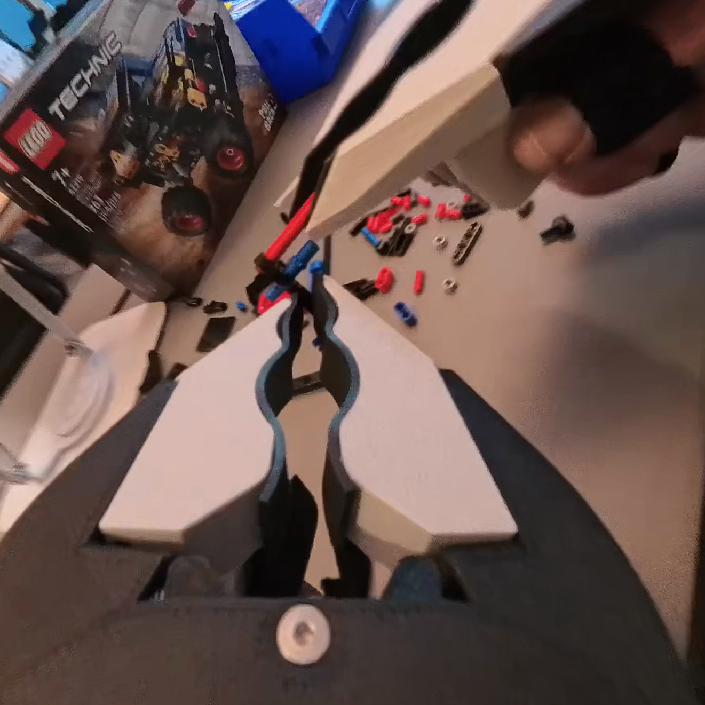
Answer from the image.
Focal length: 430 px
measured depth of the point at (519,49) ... 9.8 centimeters
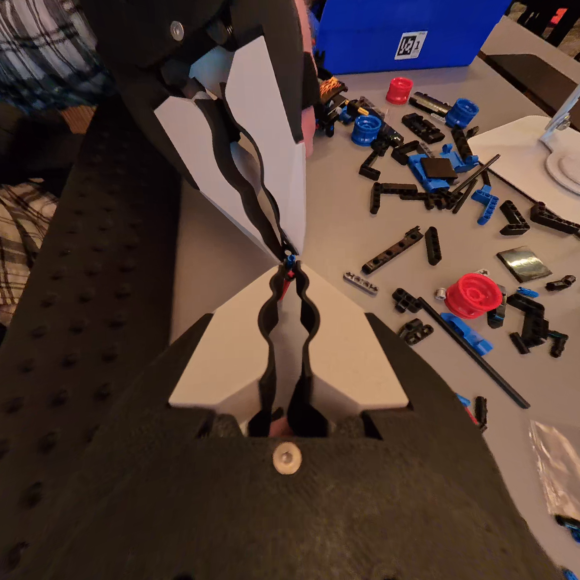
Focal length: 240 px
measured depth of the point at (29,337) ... 15.3 centimeters
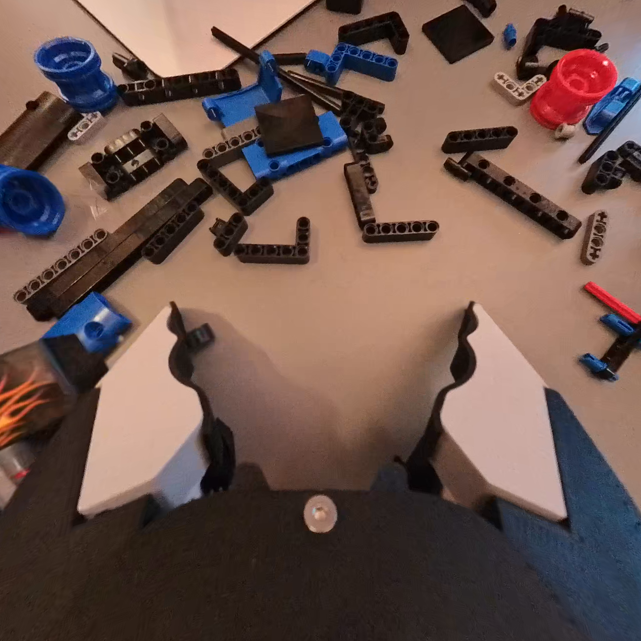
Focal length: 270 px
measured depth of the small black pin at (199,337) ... 13.5 centimeters
